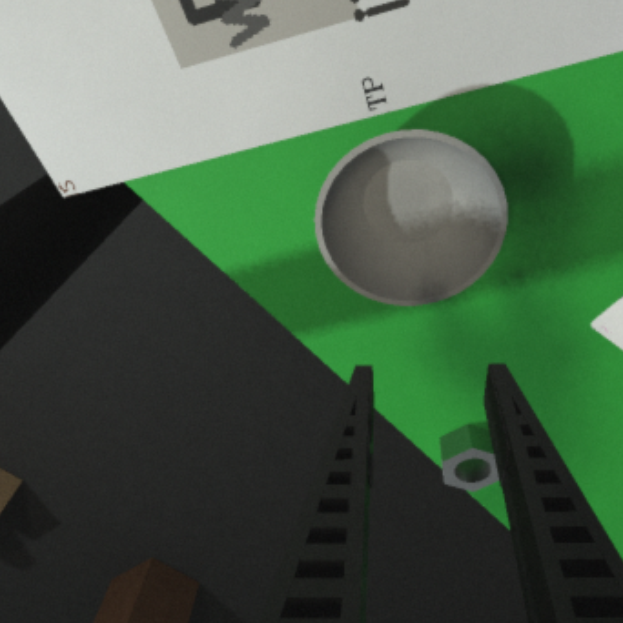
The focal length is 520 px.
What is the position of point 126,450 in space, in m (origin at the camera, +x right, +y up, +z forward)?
(-0.552, -0.423, 1.688)

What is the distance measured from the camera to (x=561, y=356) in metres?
0.29

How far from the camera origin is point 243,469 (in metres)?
1.69

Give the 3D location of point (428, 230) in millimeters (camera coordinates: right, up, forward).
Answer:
(59, 41, 253)

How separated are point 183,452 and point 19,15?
157.1cm

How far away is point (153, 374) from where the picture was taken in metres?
1.49

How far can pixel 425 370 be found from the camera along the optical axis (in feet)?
1.02

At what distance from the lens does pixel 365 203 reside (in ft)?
0.82

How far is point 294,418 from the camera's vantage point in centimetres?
154.0

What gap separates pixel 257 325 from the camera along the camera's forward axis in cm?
135.6

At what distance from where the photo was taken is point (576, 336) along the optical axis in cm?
28.4

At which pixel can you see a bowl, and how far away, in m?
(410,217), 0.250 m

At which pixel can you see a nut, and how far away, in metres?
(463,449), 0.321 metres
